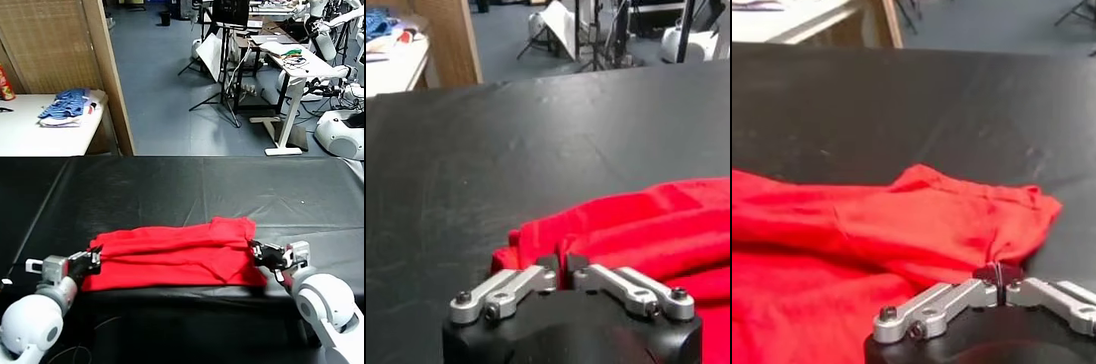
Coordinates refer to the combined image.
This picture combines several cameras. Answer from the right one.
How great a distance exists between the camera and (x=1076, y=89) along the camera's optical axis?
17.34 inches

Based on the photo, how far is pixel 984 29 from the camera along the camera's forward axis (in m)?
3.181

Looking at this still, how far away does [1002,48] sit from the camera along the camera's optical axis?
2.779 metres

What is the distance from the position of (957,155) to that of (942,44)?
2.875 metres

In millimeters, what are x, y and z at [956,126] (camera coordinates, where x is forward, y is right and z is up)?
(423, 50, 64)

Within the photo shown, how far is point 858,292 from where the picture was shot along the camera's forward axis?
264mm

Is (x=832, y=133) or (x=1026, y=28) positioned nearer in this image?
(x=832, y=133)

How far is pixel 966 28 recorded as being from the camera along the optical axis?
3271 mm

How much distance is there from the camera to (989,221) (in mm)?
272

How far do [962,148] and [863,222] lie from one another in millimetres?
160

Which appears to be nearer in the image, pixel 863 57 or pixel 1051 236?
pixel 1051 236

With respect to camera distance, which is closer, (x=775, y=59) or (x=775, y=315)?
(x=775, y=315)

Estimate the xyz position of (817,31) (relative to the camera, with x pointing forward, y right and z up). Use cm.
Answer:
(103.7, -25.2, 40.0)

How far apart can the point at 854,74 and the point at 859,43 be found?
30.90 inches

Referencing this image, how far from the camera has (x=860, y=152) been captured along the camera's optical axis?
1.363ft

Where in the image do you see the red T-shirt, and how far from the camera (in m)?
(787,241), 0.286 m

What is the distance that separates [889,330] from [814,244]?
0.460 feet

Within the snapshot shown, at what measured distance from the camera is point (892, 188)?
0.302 m
